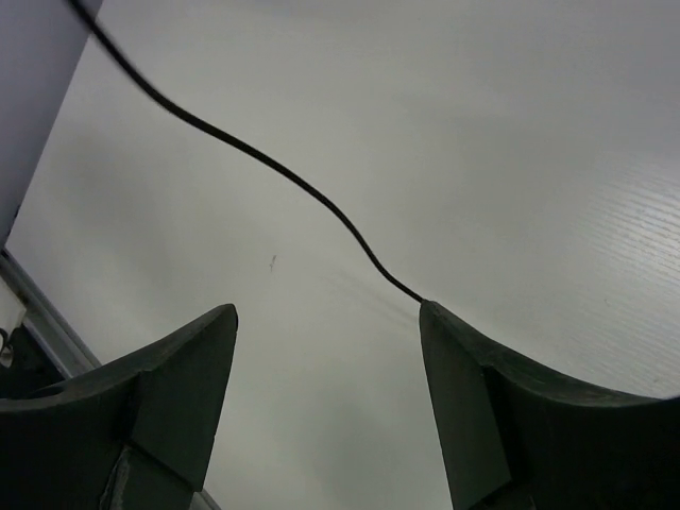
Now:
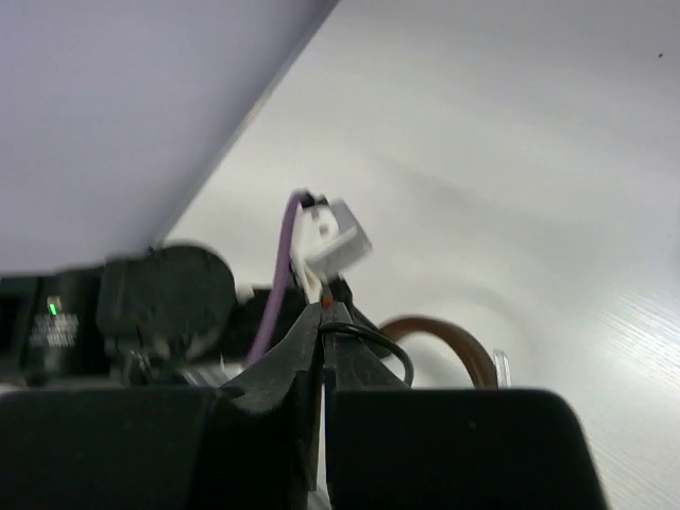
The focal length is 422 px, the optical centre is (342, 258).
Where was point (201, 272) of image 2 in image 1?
moved
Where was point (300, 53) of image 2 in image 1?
out of view
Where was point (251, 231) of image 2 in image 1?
[105, 158]
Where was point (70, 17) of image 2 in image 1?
out of view
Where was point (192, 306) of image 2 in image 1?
moved
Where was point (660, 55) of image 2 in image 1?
out of view
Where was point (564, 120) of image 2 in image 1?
out of view
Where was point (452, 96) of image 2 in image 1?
out of view
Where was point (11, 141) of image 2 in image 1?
out of view
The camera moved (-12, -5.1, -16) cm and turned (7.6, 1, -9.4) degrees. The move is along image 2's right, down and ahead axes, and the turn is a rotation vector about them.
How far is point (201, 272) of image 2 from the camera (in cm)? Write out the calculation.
Same point in image 1: it moved, so can't triangulate
Depth by eye ≈ 23.4 cm
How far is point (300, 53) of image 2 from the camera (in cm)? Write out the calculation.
Same point in image 1: out of view, so can't triangulate
Depth by eye ≈ 73.8 cm
